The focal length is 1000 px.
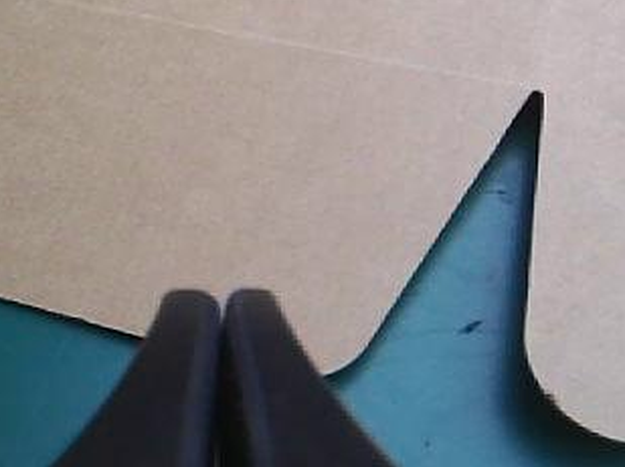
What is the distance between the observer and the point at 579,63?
0.306m

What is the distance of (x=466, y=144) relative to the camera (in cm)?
28.9

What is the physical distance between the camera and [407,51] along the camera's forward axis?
1.003ft

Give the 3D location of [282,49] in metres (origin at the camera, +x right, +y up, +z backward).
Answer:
(-0.009, 0.056, -0.304)

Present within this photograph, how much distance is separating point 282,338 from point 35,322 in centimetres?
16.1

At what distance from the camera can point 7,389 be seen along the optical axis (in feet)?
0.800

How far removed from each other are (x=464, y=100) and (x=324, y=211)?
5.8cm

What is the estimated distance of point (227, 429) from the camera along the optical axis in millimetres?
101

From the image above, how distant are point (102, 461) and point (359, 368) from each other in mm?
172

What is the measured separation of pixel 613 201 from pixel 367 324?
78 mm

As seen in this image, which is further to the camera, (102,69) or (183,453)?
(102,69)

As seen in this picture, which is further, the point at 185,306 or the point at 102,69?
the point at 102,69

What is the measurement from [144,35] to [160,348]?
0.707ft

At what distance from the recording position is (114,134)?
0.927 ft

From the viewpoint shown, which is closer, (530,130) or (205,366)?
(205,366)

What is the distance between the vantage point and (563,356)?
258 mm

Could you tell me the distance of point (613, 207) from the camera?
281mm

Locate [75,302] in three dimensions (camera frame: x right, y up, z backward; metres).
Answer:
(-0.060, -0.018, -0.255)

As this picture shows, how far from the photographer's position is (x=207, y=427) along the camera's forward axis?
93mm

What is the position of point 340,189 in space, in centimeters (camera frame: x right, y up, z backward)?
(0.8, 1.2, -27.9)

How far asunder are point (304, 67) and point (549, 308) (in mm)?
98
